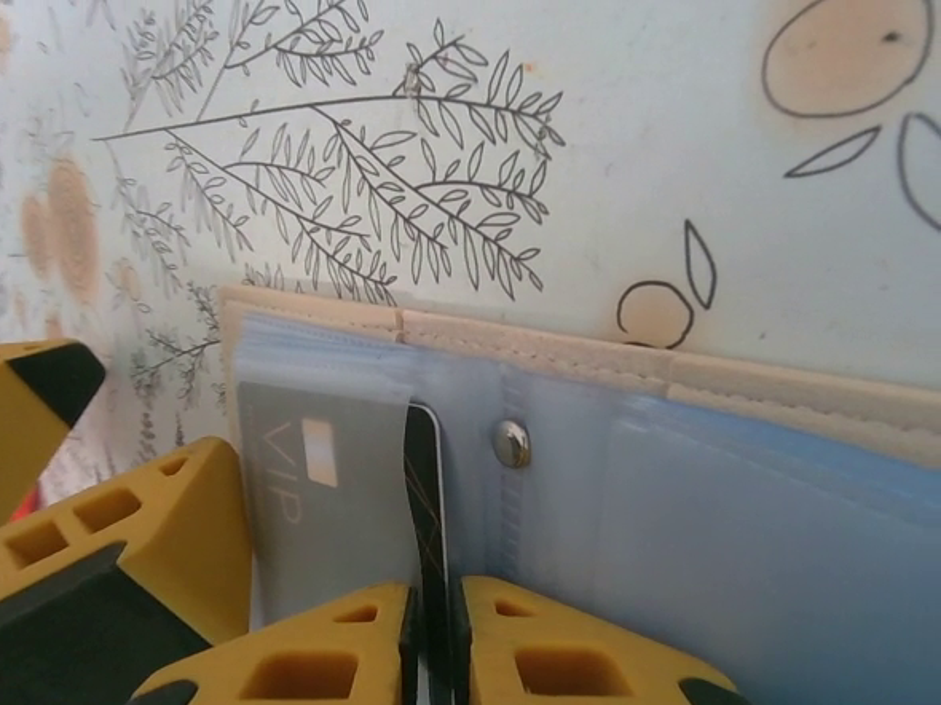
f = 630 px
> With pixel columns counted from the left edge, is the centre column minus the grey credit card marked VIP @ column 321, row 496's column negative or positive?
Positive.
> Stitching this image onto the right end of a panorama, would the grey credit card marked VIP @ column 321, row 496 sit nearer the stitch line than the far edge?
Yes.
